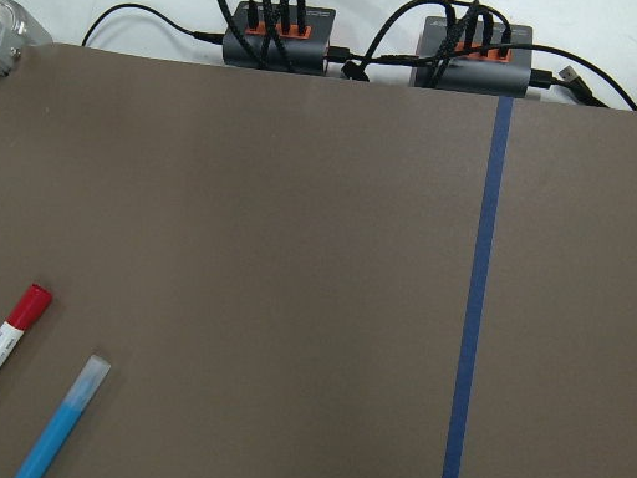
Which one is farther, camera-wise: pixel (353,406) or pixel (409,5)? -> Pixel (409,5).
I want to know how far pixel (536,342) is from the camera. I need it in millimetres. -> 375 millimeters.
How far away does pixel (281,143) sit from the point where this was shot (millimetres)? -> 419 millimeters.
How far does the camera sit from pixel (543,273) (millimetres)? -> 383 millimeters.
